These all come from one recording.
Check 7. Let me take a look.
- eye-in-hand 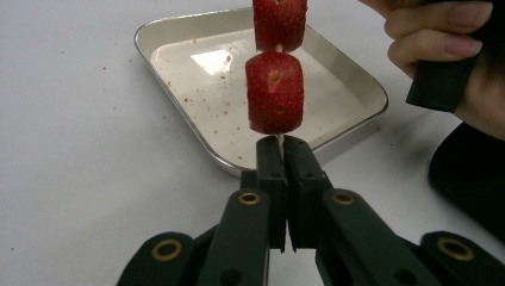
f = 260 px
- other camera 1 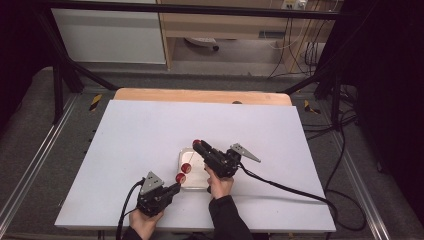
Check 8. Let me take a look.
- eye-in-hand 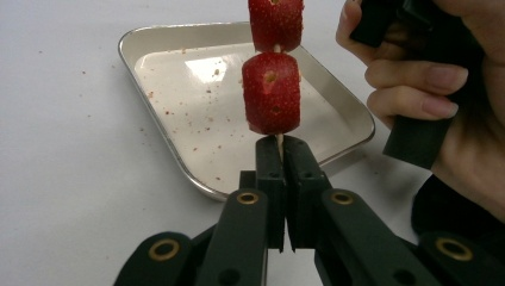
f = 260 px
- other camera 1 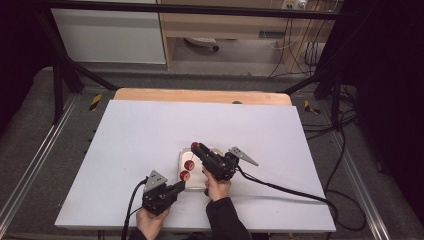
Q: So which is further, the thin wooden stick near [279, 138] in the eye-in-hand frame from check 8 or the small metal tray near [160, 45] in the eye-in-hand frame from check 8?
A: small metal tray
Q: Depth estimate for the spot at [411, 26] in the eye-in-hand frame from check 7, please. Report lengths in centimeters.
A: 13.2
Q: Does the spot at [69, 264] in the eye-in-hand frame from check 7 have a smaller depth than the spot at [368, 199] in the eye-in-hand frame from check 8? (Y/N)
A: Y
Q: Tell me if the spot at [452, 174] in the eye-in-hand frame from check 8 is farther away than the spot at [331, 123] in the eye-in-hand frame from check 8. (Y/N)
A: N
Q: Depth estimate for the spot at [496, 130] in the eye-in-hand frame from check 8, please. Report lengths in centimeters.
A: 12.0
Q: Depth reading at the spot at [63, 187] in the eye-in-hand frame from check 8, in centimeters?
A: 12.0
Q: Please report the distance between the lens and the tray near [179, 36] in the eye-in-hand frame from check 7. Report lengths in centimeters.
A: 20.7
